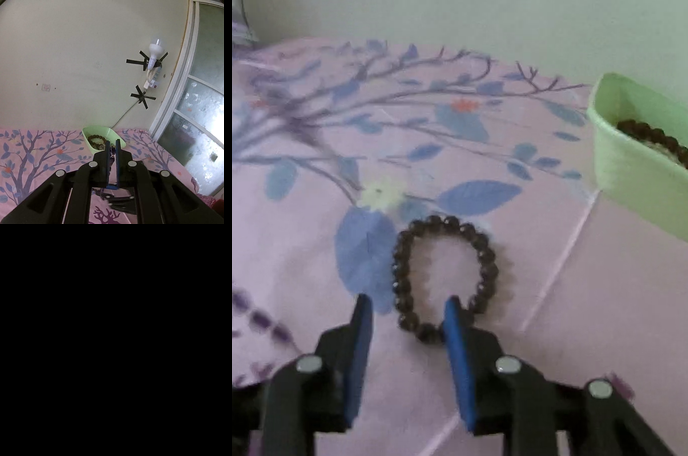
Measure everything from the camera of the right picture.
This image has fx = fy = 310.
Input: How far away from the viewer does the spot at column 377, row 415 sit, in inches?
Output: 4.3 inches
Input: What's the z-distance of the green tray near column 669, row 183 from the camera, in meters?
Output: 0.160 meters
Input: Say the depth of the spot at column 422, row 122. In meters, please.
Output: 0.251 meters
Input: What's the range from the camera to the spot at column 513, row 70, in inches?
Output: 13.5 inches
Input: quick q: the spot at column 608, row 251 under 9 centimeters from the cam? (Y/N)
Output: N
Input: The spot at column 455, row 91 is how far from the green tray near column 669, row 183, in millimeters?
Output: 222 millimeters
